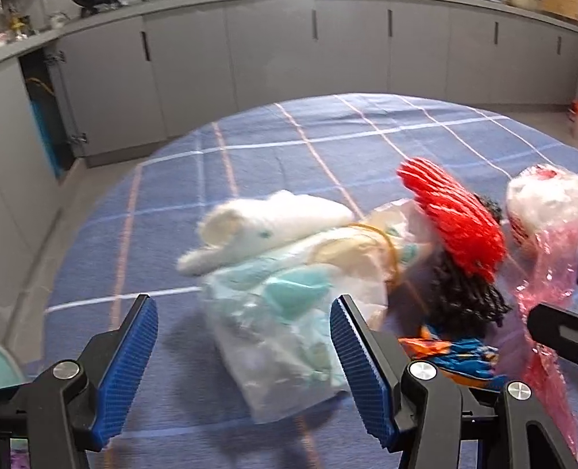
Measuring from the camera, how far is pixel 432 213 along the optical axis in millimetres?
188

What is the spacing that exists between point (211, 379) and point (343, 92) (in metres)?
1.841

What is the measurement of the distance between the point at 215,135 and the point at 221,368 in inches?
11.32

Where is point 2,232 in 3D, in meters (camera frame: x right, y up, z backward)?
(-0.857, -0.006, -0.814)

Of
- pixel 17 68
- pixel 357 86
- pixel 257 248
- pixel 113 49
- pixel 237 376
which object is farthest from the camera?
pixel 357 86

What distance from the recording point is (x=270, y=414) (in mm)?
122

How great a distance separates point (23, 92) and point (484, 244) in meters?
1.415

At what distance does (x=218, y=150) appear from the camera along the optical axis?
1.174ft

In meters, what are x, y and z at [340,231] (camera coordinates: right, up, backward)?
(0.025, 0.001, -0.167)

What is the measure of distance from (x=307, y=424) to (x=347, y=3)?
182.8cm

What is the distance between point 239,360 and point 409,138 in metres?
0.341

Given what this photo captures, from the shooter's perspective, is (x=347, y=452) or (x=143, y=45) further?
(x=143, y=45)

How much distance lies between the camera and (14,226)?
88.7 centimetres

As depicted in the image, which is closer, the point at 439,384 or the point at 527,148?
the point at 439,384

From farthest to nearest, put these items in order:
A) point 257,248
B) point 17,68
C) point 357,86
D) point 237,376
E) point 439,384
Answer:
point 357,86 → point 17,68 → point 257,248 → point 237,376 → point 439,384

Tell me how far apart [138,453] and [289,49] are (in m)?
1.751

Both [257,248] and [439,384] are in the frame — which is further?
[257,248]

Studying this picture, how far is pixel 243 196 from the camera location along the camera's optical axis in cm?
29.5

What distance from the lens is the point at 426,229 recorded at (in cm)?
19.3

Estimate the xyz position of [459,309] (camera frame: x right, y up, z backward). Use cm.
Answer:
(9.3, -4.1, -17.4)

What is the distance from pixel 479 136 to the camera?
0.383m

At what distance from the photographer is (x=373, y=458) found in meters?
0.130

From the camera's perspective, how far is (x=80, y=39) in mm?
1251
